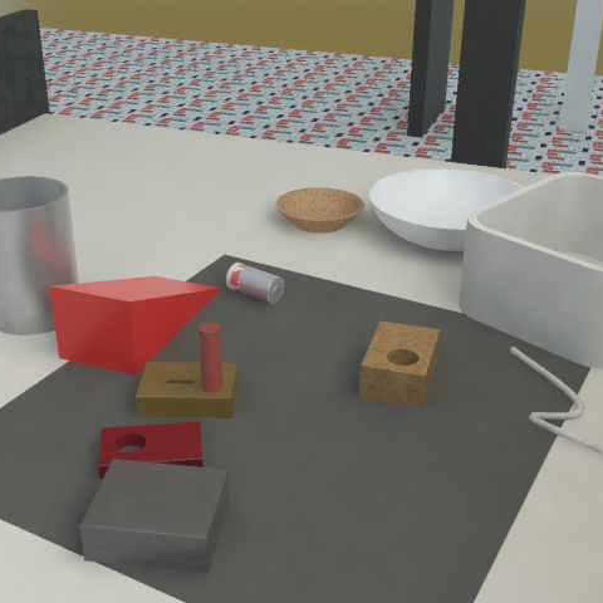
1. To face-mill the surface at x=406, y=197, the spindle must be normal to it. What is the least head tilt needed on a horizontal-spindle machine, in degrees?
45
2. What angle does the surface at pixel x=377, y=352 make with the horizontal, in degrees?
0
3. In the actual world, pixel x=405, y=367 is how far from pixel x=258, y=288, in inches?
8
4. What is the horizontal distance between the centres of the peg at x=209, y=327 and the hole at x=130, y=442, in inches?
3
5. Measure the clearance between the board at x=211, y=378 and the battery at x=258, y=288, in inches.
5
